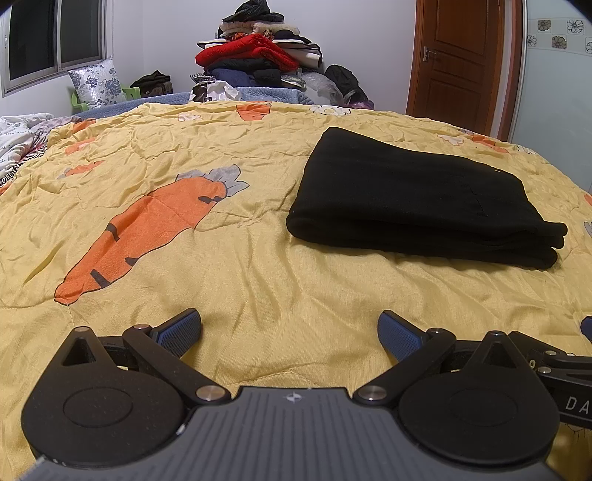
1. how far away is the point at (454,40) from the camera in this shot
approx. 1623 mm
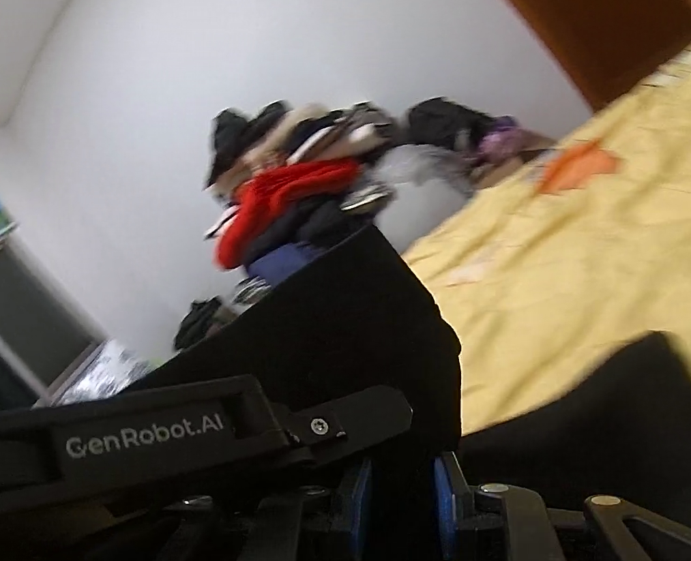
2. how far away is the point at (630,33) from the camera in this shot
approx. 1918 mm
